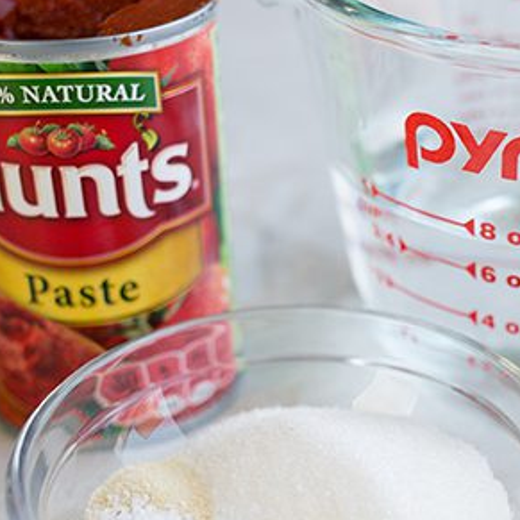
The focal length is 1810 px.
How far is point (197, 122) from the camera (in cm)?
33.1
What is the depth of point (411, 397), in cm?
33.5
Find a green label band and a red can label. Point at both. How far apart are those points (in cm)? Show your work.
Green label band: pixel (58, 93), depth ≈ 31.3 cm
Red can label: pixel (84, 204), depth ≈ 32.5 cm
Difference in the image plane ≈ 1.8 cm
Depth difference = 32.5 − 31.3 = 1.2 cm
Straight-line distance = √(difference in the image plane² + depth difference²) = √(1.8² + 1.2²) = 2.2 cm
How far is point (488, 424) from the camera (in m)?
0.327
